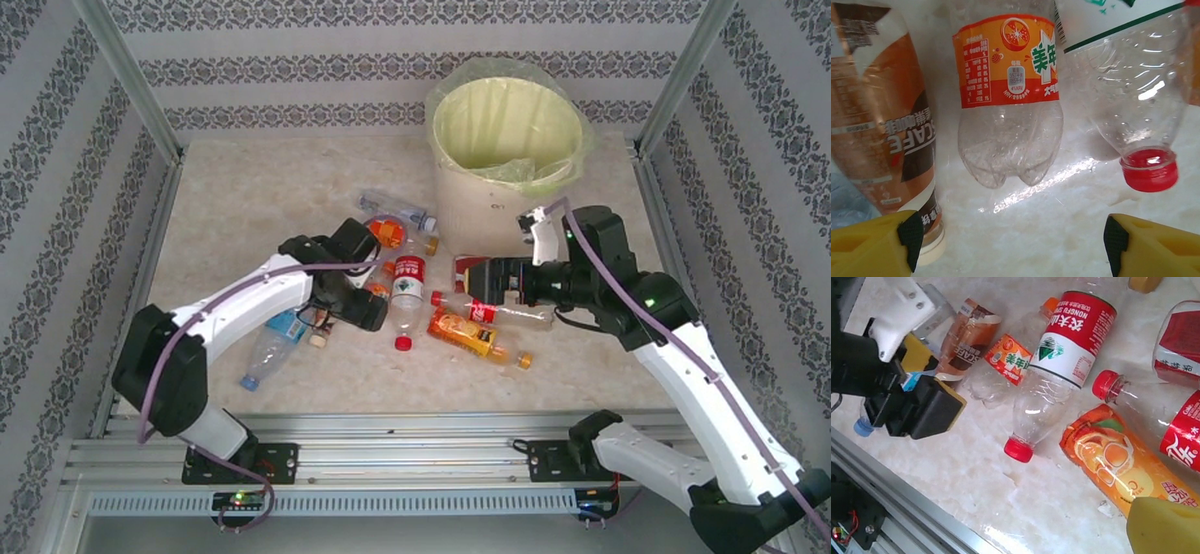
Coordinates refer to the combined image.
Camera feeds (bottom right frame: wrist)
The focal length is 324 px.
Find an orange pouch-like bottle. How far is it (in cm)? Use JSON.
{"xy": [1115, 462], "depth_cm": 27.5}
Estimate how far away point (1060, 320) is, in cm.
34.0
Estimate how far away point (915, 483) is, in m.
0.487
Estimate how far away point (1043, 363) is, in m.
0.340
